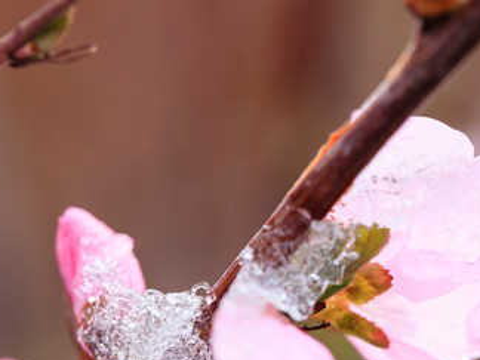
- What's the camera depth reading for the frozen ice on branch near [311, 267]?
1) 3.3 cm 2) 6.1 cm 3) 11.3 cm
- 3) 11.3 cm
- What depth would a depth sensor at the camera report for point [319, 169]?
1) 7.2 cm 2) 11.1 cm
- 2) 11.1 cm
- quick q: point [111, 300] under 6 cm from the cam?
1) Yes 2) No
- 2) No
